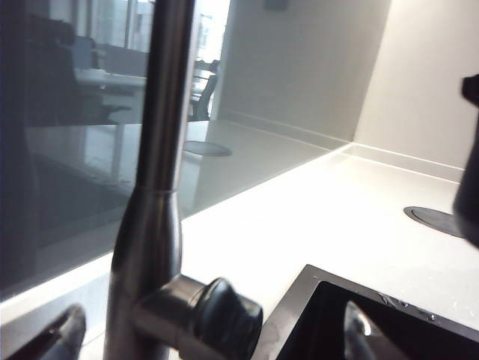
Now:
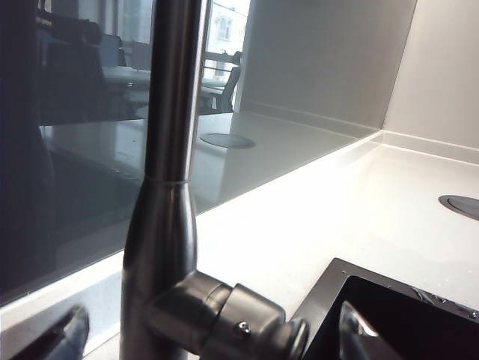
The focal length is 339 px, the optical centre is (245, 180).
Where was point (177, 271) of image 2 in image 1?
[163, 274]
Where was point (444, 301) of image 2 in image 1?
[406, 305]
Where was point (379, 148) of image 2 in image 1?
[350, 160]
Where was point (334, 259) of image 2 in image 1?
[307, 265]
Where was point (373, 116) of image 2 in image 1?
[344, 129]
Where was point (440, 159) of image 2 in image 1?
[405, 172]
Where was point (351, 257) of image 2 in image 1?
[321, 264]
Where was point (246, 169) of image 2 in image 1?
[224, 177]
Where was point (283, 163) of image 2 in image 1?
[259, 173]
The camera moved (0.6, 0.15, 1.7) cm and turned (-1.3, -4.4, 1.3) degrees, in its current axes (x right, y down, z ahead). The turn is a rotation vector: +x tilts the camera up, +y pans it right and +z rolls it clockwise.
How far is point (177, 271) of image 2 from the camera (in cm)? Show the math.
In image 1: (163, 274)
Lens distortion: small
Without the rotation = (163, 274) rotated by (1.3, 4.4, -1.3) degrees = (193, 266)
Parallax in x = 193 - 177 = 16 px
Pixels from centre = 193 - 245 = -52 px
Depth = (focal length · move right - pixels from centre · move ahead) / parallax = (339 · 0.6 - (-52) · 1.7) / 16 = (203.4 - (-88.4)) / 16 = 291.8 / 16 = 18.2 cm
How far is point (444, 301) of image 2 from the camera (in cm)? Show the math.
In image 1: (406, 305)
Lens distortion: small
Without the rotation = (406, 305) rotated by (1.3, 4.4, -1.3) degrees = (441, 297)
Parallax in y = 297 - 301 = -4 px, too small to triangulate
Depth by eye ≈ 35.3 cm
